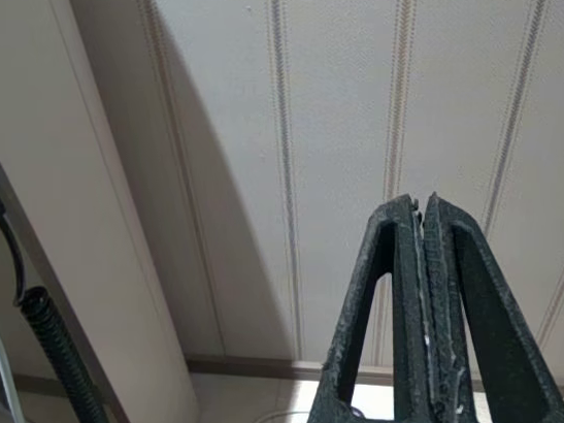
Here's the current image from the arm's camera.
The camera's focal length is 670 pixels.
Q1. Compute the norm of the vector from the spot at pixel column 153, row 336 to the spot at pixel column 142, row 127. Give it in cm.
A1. 30.1

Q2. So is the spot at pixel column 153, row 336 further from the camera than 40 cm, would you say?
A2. yes

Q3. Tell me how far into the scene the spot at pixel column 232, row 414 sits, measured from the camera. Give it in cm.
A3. 115.6

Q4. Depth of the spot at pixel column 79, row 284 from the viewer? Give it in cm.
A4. 68.2

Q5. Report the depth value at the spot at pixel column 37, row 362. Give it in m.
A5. 1.162

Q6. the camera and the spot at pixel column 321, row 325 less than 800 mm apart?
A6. no

